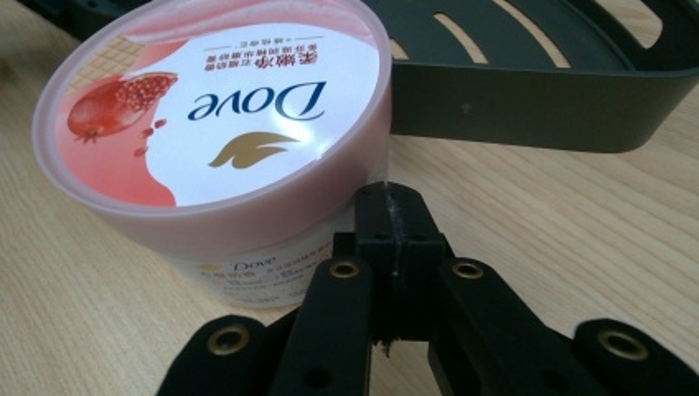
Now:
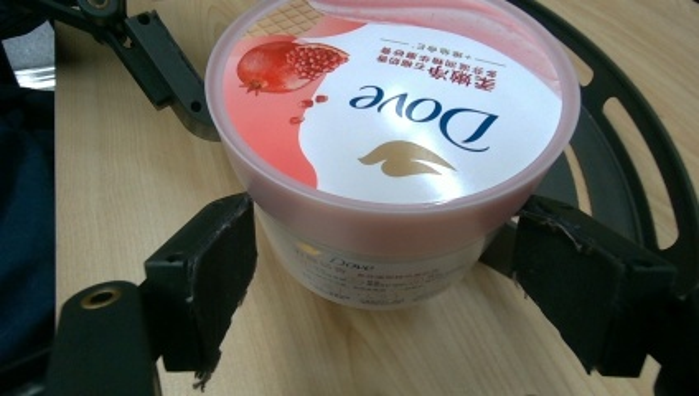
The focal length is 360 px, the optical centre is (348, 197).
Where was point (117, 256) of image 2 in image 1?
[45, 312]
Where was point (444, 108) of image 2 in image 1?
moved
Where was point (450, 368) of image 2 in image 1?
[499, 252]
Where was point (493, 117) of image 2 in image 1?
moved
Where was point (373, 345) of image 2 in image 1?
hidden
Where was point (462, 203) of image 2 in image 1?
moved
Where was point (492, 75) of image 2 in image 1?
moved
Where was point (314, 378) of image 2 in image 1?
hidden
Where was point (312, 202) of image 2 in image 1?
moved
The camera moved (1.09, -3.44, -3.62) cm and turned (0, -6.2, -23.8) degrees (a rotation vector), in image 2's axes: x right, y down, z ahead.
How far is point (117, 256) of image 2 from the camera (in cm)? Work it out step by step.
Same point in image 1: (45, 312)
Lens distortion: small
With the camera's turn undone = (45, 312) rotated by (0, 6.2, 23.8) degrees = (87, 189)
Shift in y = 189 - 256 = -67 px
Pixels from centre = 189 - 197 = -8 px
Depth = (focal length * move down - pixels from centre * move ahead) / shift = (360 * (-3.44) - (-8) * (-3.62)) / (-67) = (-1238.4 - 28.96) / (-67) = -1267.36 / (-67) = 18.9 cm
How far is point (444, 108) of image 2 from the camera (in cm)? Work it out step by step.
Same point in image 1: it moved, so can't triangulate
Estimated depth ≈ 7.5 cm
